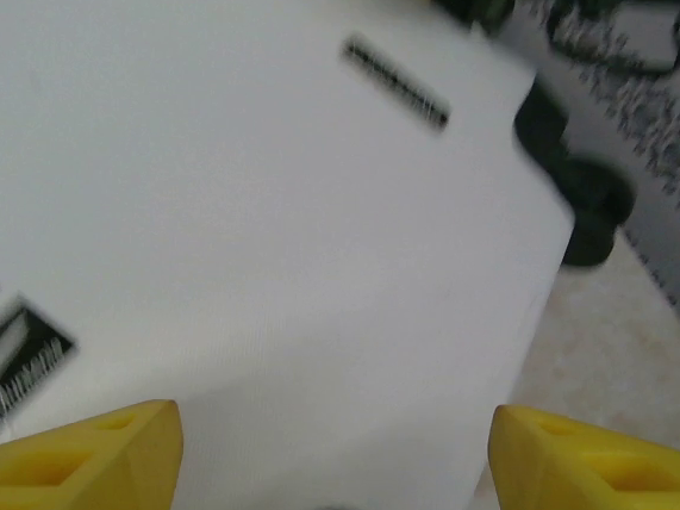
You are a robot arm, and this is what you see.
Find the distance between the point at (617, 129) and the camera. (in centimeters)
Its depth is about 59.0 cm.
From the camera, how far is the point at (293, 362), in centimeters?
It's roughly 13.8 cm from the lens.
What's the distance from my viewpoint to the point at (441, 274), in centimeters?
It's 17.3 cm away.
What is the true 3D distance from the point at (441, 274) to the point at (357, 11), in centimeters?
Around 12.1 cm.
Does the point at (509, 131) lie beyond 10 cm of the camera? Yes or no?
Yes.
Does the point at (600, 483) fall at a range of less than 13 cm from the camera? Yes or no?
Yes.
